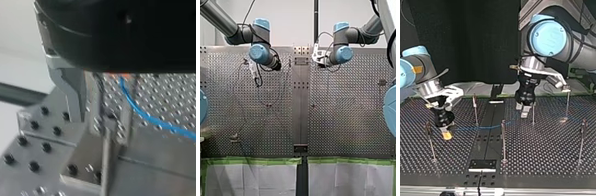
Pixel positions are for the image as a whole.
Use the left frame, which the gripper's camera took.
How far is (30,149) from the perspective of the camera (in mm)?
390

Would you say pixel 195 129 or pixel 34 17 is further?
pixel 34 17

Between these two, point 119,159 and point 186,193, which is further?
point 119,159

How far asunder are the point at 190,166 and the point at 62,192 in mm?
147

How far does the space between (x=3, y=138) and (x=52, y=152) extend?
1095 millimetres

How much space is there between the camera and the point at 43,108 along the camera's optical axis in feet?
1.46

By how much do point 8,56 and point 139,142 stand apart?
5.392ft

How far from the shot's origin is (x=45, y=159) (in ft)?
1.24

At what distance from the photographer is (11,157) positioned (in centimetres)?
37.4

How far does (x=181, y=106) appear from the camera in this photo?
1.532ft

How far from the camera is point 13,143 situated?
39.6cm

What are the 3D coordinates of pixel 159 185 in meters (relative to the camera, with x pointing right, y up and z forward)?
(0.066, -0.094, 0.355)

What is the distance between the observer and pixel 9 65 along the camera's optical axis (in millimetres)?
1855

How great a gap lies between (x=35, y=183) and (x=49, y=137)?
0.223 feet

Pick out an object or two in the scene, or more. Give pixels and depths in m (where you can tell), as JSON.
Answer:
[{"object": "post", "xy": [106, 172], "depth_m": 0.279}, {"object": "clip", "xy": [110, 120]}]

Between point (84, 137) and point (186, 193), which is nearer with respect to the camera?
point (186, 193)

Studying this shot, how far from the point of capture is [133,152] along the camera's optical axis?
15.36 inches

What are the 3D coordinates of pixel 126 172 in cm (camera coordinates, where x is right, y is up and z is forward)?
(3.2, -8.2, 36.7)
